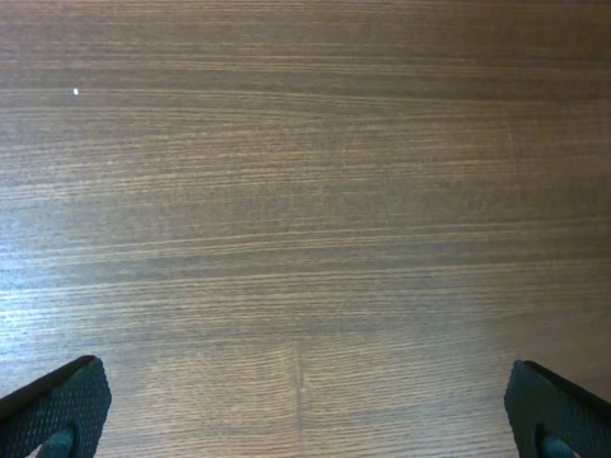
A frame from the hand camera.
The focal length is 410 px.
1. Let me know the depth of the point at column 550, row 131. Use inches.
11.8
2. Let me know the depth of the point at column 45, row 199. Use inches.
10.4
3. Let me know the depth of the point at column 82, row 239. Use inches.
10.3
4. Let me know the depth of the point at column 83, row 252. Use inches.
10.3
